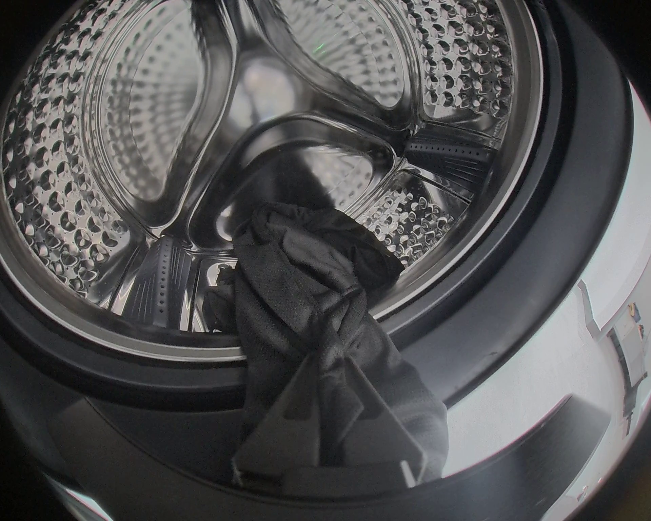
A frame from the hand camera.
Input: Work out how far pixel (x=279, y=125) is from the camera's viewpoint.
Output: 0.178 m.
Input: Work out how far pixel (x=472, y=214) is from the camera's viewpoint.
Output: 0.123 m.
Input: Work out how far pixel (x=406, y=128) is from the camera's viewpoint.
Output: 0.249 m.
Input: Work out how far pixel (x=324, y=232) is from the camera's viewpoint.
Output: 0.223 m.
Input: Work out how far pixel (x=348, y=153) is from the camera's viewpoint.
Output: 0.255 m.
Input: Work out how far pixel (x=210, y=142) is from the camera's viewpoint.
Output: 0.162 m.
